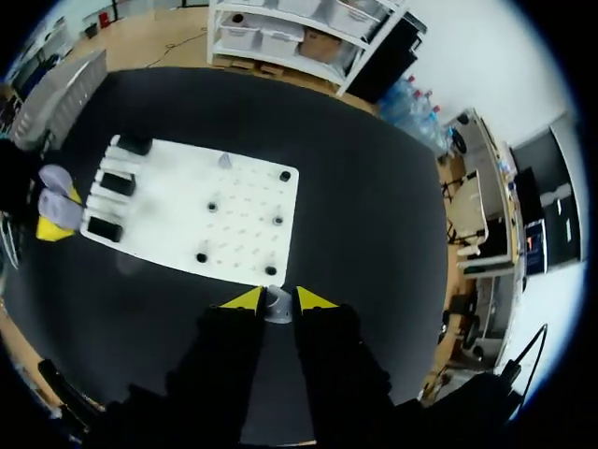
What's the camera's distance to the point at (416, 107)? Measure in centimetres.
111.6 cm.
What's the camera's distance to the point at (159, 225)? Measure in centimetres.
20.2 cm.
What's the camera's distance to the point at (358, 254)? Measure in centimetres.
27.1 cm.
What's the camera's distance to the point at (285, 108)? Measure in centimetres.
29.3 cm.
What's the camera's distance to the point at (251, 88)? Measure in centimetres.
28.7 cm.
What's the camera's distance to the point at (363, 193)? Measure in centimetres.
29.7 cm.
